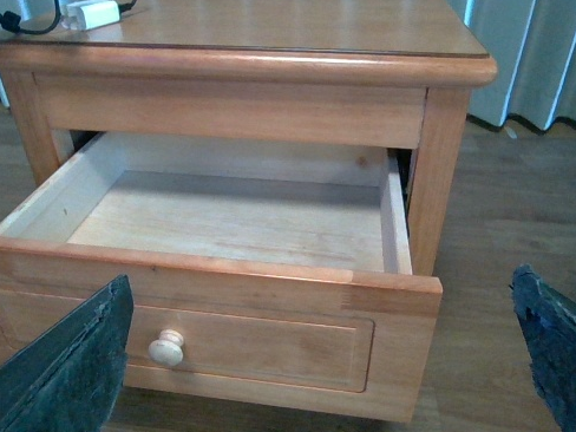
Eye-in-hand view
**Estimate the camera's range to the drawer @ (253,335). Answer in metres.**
0.331

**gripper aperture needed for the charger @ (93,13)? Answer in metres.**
0.029

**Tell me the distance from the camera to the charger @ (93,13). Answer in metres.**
0.473

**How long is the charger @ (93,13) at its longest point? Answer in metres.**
0.057

